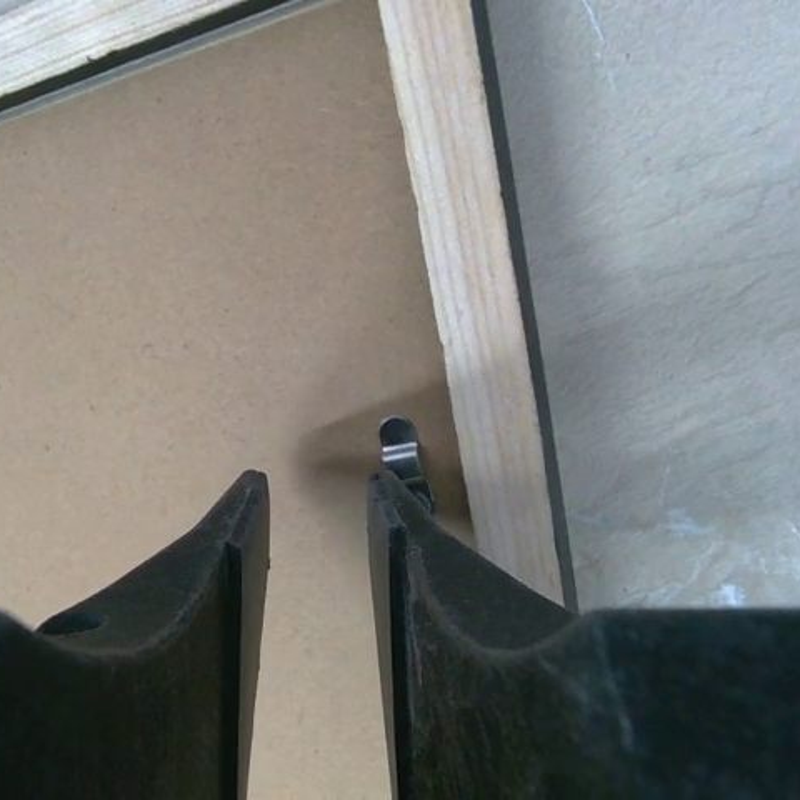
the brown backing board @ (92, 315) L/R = left
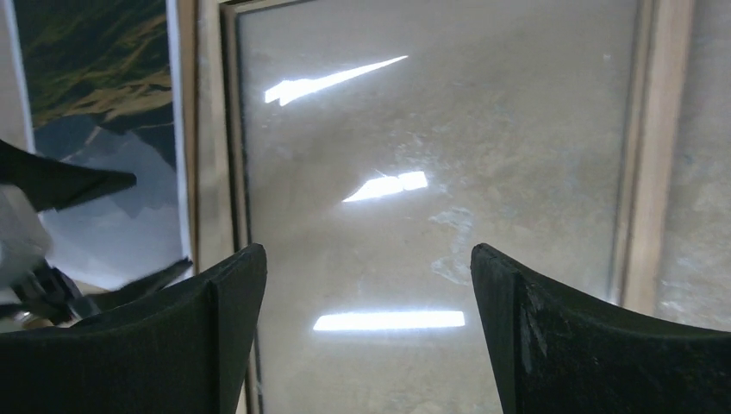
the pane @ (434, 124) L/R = right
